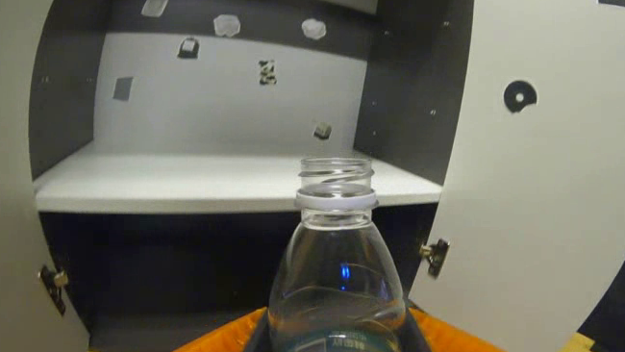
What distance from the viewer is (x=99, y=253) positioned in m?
0.384

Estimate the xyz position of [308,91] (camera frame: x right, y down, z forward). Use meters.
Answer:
(-0.010, -0.171, 0.533)

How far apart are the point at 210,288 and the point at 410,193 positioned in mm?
285

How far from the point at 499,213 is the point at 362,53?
425 mm

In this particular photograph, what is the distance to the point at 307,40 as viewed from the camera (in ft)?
1.633

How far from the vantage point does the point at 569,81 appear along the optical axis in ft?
0.661

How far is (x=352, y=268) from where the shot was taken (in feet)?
0.347

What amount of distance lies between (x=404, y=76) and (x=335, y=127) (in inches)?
6.98

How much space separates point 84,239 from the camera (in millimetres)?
334

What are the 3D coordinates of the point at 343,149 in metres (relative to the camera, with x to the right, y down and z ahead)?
(0.061, -0.059, 0.600)

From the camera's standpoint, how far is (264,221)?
1.794ft

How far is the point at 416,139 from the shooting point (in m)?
0.431

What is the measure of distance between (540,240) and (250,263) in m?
0.382

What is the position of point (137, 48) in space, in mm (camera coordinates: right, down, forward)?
(-288, -232, 399)

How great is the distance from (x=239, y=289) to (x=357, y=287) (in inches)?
12.35

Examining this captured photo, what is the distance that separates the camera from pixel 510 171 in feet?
0.878

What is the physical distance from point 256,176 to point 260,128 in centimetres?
22.6

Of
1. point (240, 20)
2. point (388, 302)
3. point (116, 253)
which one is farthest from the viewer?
point (240, 20)

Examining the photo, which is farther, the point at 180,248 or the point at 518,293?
the point at 180,248

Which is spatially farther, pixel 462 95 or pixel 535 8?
pixel 462 95

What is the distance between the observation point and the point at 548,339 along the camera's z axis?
7.73 inches

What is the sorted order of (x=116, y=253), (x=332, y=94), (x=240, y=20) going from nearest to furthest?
(x=116, y=253), (x=240, y=20), (x=332, y=94)
